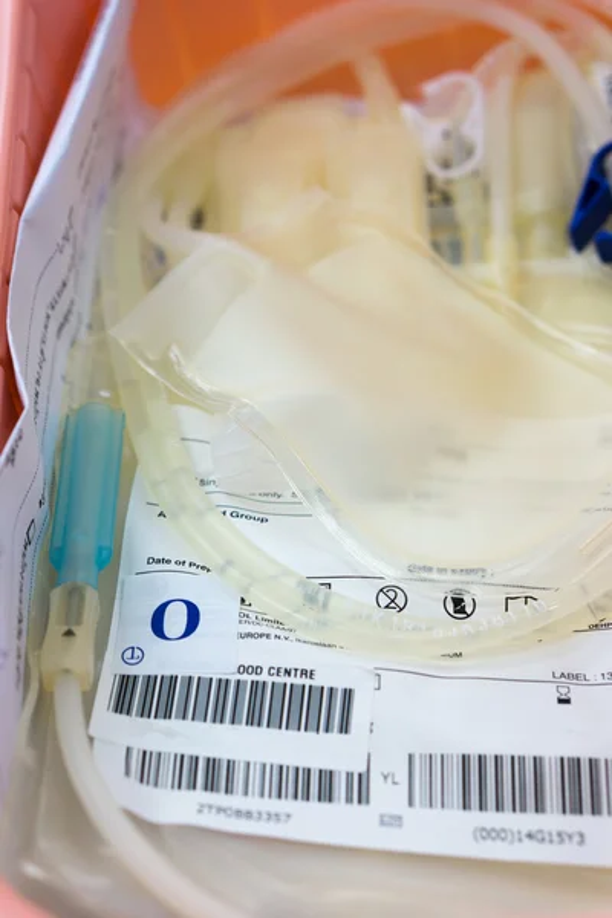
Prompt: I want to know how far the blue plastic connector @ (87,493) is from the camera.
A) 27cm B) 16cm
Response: A)

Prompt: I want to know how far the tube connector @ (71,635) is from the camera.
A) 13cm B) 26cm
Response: B)

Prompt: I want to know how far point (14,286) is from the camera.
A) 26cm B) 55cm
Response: A)

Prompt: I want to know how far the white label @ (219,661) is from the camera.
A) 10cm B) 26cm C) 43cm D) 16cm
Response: B)

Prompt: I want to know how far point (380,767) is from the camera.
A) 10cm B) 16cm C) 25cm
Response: C)

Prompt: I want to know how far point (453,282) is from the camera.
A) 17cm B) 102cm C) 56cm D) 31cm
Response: D)

